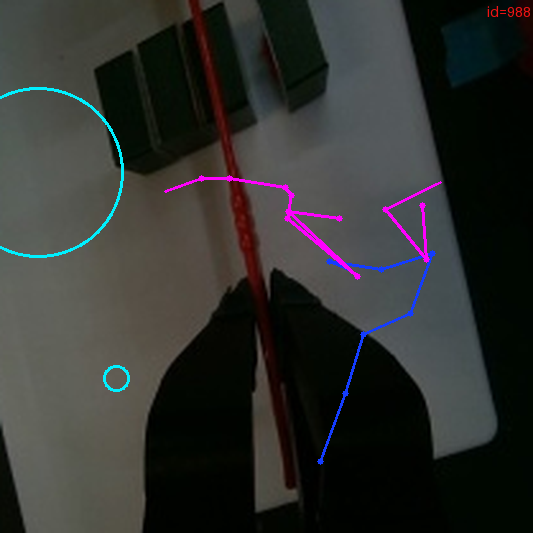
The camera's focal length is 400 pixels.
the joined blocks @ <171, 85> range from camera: 0.18m.
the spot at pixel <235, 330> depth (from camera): 0.10m.
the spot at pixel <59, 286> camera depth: 0.24m.
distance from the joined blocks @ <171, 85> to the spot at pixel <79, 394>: 0.15m.
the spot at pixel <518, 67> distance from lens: 0.21m.
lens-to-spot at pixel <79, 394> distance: 0.24m.
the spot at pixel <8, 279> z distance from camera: 0.24m.
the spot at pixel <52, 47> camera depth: 0.23m.
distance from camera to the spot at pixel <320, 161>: 0.22m.
